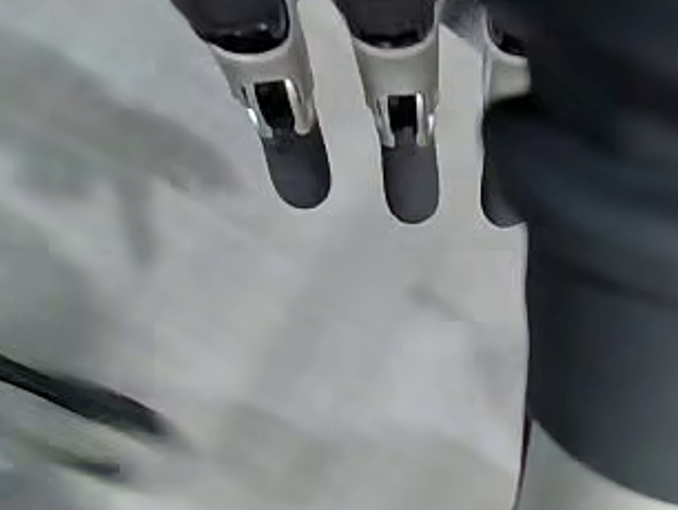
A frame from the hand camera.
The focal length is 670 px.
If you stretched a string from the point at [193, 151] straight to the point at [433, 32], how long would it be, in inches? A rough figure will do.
16

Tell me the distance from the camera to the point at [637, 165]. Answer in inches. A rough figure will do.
2

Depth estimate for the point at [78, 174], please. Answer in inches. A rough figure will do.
20

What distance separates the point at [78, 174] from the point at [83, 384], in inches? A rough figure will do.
6

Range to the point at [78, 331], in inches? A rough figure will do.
20

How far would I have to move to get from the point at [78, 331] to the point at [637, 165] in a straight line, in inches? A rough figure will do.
19

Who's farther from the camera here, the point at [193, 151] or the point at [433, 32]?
point at [193, 151]

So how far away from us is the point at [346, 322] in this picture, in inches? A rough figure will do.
21

